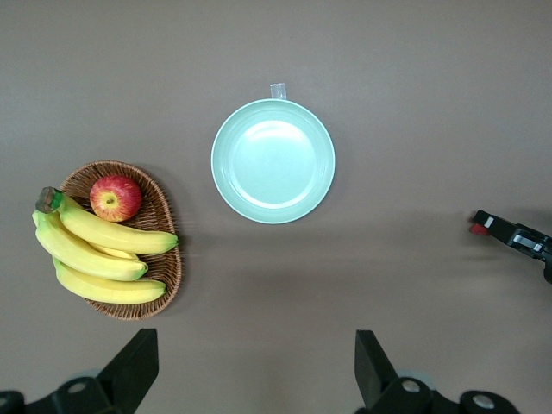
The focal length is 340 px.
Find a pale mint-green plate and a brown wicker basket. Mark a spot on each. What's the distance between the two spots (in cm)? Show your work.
Pale mint-green plate: at (272, 160), depth ≈ 54.9 cm
Brown wicker basket: at (164, 259), depth ≈ 58.2 cm
Gap across the image ≈ 25.3 cm
Depth gap = 58.2 − 54.9 = 3.3 cm
Distance = √(gap across the image² + depth gap²) = √(25.3² + 3.3²) = 25.5 cm
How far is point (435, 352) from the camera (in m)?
0.583
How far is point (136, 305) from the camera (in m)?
0.587
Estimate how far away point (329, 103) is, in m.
0.535
